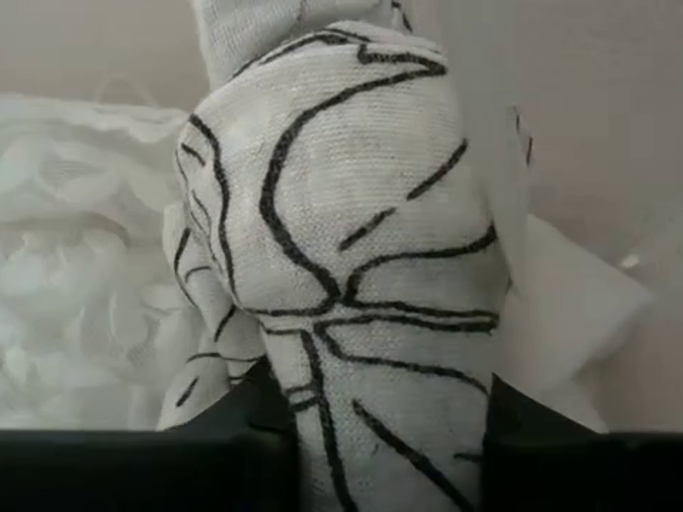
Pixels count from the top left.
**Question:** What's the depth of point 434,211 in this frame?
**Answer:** 6.5 cm

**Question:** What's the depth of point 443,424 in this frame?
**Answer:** 6.7 cm

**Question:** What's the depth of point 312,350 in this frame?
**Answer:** 6.6 cm

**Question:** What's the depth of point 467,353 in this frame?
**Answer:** 6.8 cm

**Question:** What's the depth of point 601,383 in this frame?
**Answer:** 21.7 cm

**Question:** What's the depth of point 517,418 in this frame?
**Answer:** 6.2 cm

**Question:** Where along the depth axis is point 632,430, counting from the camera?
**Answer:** 20.9 cm

